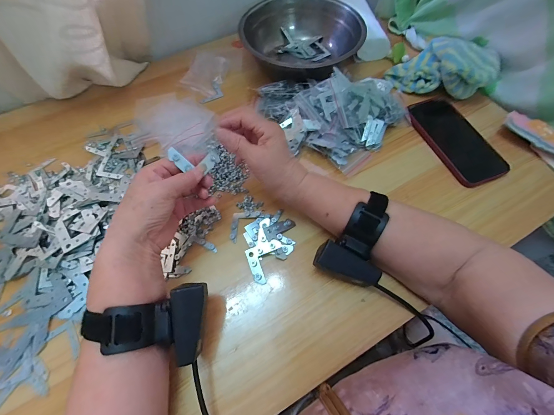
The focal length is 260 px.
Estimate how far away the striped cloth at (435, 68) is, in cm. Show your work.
Opposite edges: (388, 69), (496, 82)
Physical size ≈ 18.7 cm
Size in pixels = √((496 − 388)² + (82 − 69)²) = 109 px
Distance from the camera = focal length × physical size ÷ size in pixels = 260 × 18.7 ÷ 109 = 44.6 cm
